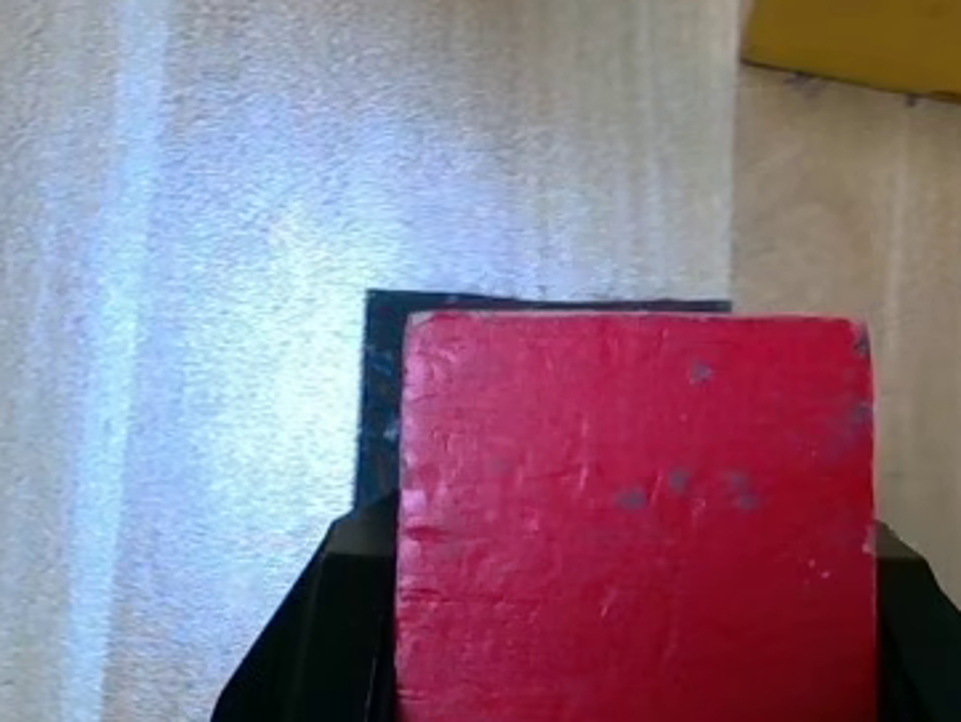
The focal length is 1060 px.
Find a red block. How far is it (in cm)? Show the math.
Position in the image: (634, 544)
Opposite edges: (398, 546), (874, 550)
Size in the image = sqrt((874 - 398)^2 + (550 - 546)^2) = 476 px
Physical size ≈ 4.0 cm
Depth = focal length * physical size / size in the image = 1060 * 4.0 / 476 = 8.9 cm
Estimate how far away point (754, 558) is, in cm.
8.9
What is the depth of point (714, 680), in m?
0.09
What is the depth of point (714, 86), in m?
0.14
